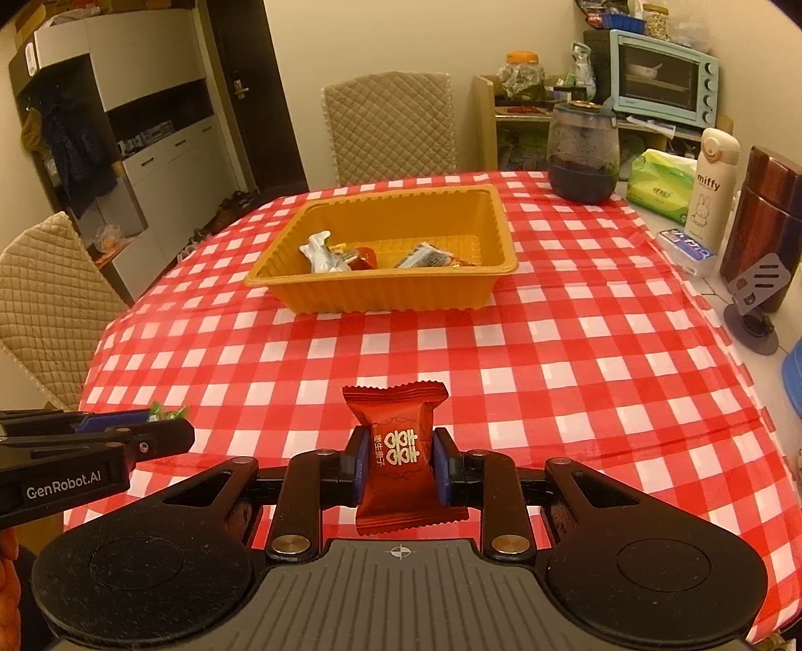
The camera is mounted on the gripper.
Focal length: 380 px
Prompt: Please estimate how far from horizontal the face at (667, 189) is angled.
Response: about 66°

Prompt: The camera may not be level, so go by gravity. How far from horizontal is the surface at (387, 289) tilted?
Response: about 74°

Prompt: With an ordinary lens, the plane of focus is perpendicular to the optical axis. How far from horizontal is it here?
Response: about 49°

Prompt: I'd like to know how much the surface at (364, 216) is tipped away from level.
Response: about 74°

